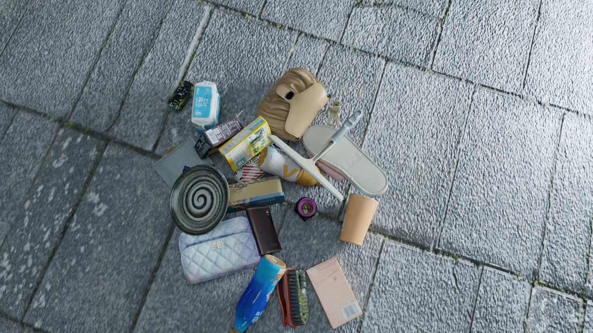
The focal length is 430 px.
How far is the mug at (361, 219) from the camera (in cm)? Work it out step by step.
Endpoints: (365, 196), (349, 242)
Real size ≈ 12.8 cm
Size in the image = √((365 - 349)² + (242 - 196)²) = 49 px
Distance = focal length · real size / size in the image = 430 · 12.8 / 49 = 112.3 cm
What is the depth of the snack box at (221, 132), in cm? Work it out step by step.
Endpoints: (195, 150), (241, 123)
Real size ≈ 13.8 cm
Size in the image = √((241 - 195)² + (150 - 123)²) = 53 px
Distance = focal length · real size / size in the image = 430 · 13.8 / 53 = 112.0 cm
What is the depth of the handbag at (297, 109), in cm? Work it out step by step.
Endpoints: (314, 77), (272, 133)
Real size ≈ 19.3 cm
Size in the image = √((314 - 272)² + (133 - 77)²) = 70 px
Distance = focal length · real size / size in the image = 430 · 19.3 / 70 = 118.6 cm
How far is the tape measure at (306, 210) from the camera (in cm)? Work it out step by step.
Endpoints: (298, 199), (314, 215)
Real size ≈ 5.8 cm
Size in the image = √((314 - 298)² + (215 - 199)²) = 23 px
Distance = focal length · real size / size in the image = 430 · 5.8 / 23 = 108.4 cm
